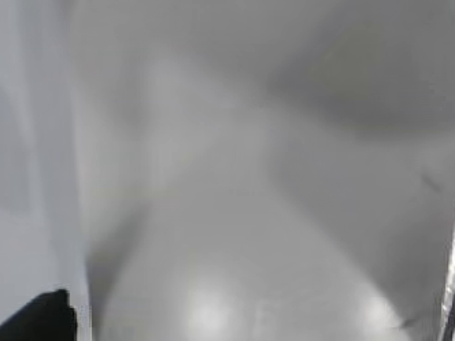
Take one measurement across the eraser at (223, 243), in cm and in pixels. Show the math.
Physical size ≈ 6.3 cm
Edge pixels: (87, 239), (448, 250)
Size in the image = sqrt((448 - 87)^2 + (250 - 239)^2) = 361 px
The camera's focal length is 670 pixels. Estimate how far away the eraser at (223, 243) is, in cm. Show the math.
Depth = focal length * physical size / size in the image = 670 * 6.3 / 361 = 11.7 cm
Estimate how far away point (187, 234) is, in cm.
11.7
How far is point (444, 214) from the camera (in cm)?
11.5
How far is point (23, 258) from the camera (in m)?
0.175
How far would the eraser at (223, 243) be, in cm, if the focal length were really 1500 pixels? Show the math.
Depth = focal length * physical size / size in the image = 1500 * 6.3 / 361 = 26.2 cm
